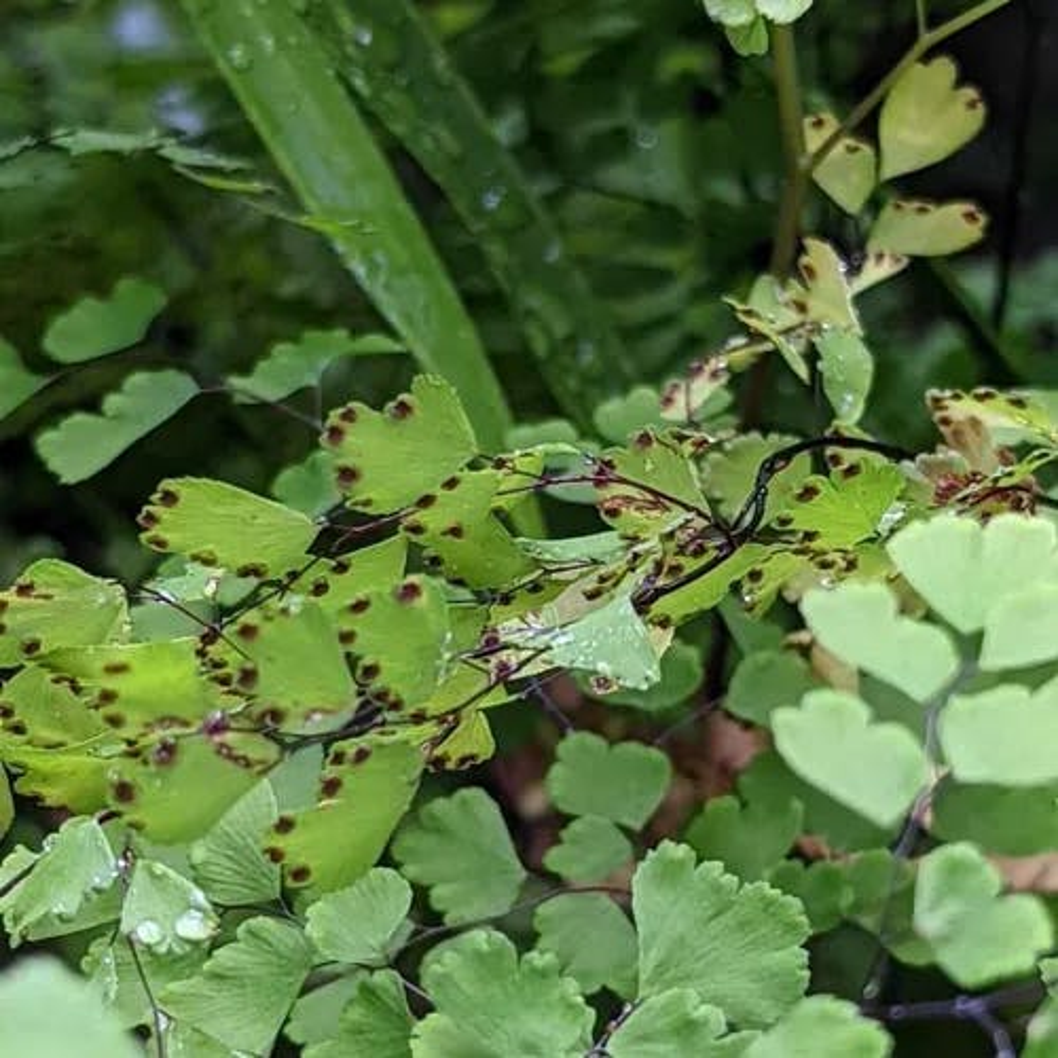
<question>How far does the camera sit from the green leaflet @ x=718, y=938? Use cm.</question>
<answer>22.4 cm</answer>
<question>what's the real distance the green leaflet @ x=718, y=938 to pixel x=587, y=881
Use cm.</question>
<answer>4.9 cm</answer>
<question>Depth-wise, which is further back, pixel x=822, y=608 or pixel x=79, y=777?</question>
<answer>Pixel x=79, y=777</answer>
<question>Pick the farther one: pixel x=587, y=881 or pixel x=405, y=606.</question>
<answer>Pixel x=587, y=881</answer>
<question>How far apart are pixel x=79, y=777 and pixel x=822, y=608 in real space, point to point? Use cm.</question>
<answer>7.7 cm</answer>
